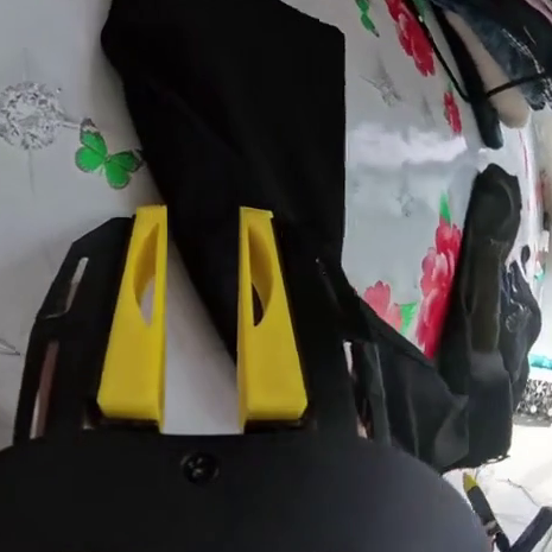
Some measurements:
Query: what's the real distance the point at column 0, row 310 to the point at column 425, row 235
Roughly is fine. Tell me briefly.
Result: 21 in
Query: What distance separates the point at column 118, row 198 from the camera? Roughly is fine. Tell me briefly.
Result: Depth: 7 in.
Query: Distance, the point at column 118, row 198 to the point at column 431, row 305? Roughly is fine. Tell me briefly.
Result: About 21 in.
